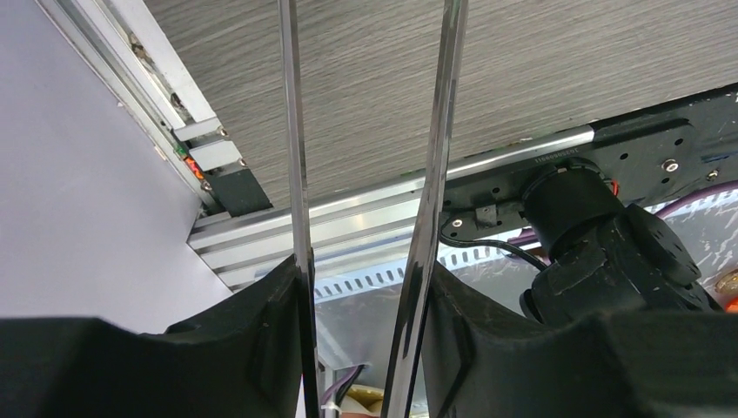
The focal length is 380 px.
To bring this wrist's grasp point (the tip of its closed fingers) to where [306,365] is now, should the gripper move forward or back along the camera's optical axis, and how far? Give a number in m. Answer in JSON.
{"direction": "back", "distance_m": 0.026}

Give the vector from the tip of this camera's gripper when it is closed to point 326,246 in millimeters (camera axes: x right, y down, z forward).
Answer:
(-36, 15, 198)

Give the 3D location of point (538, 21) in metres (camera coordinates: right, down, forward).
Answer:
(0.103, -0.115, 0.226)

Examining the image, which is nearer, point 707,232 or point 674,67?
point 674,67

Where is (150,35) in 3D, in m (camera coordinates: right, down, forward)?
(-0.132, -0.106, 0.225)

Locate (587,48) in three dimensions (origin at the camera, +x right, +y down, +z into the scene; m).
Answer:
(0.141, -0.105, 0.241)

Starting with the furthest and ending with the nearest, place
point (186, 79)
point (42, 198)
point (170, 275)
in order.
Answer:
point (170, 275) → point (186, 79) → point (42, 198)

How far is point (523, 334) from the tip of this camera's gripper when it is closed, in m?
0.09

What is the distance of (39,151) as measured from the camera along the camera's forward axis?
21.6 centimetres

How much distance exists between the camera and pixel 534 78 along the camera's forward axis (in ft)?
0.83

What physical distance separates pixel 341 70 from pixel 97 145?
0.18 metres

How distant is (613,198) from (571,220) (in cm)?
3.3

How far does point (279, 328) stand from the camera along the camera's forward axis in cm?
8.9

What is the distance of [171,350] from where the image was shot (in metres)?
0.04

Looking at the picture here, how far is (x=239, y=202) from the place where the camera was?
32.8 cm

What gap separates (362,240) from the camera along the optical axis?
34.5 cm

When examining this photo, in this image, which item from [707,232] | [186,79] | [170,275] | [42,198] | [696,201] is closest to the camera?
[42,198]

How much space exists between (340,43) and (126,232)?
19.9 centimetres

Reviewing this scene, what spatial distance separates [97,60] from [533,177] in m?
0.33

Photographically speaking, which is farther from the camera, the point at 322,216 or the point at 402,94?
the point at 322,216

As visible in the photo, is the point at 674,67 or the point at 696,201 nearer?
the point at 674,67

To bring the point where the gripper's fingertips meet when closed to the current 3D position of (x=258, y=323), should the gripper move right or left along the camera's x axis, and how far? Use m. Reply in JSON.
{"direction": "left", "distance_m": 0.020}

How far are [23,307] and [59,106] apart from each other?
0.13 m

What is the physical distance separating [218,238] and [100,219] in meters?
0.10

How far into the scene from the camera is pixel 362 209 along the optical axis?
0.32m

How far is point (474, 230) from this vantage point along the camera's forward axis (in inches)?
13.44

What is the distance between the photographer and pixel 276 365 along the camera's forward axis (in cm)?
8.5
